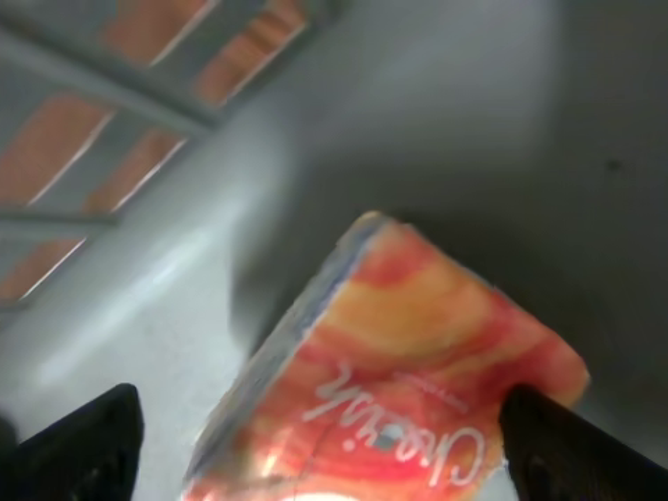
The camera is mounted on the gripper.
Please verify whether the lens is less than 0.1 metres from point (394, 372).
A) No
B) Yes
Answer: B
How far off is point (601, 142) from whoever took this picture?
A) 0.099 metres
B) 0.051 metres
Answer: A
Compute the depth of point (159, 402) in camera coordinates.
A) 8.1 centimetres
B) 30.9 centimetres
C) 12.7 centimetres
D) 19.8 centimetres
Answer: C
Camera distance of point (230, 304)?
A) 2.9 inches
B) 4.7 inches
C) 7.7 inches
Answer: B
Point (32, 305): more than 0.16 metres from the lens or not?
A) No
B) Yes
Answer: A
